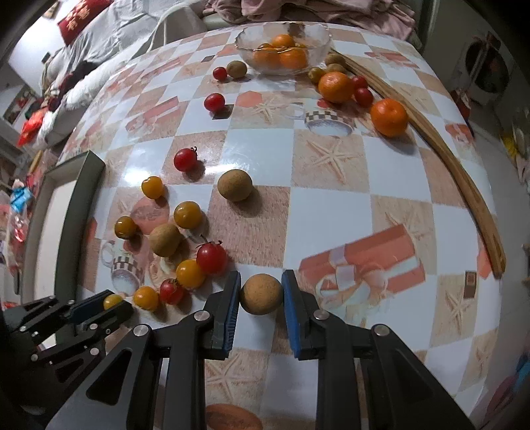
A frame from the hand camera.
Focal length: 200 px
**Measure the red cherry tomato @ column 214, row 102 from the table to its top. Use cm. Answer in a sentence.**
In this pose, the height of the red cherry tomato @ column 214, row 102 is 2 cm.

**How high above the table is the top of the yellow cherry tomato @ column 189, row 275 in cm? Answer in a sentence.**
The top of the yellow cherry tomato @ column 189, row 275 is 2 cm above the table.

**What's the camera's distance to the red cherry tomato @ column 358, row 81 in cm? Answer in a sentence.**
From where the picture was taken, the red cherry tomato @ column 358, row 81 is about 16 cm away.

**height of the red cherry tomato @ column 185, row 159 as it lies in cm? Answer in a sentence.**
The red cherry tomato @ column 185, row 159 rises 2 cm from the table.

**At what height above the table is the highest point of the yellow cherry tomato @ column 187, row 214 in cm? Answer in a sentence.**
Measured up from the table, the highest point of the yellow cherry tomato @ column 187, row 214 is at 2 cm.

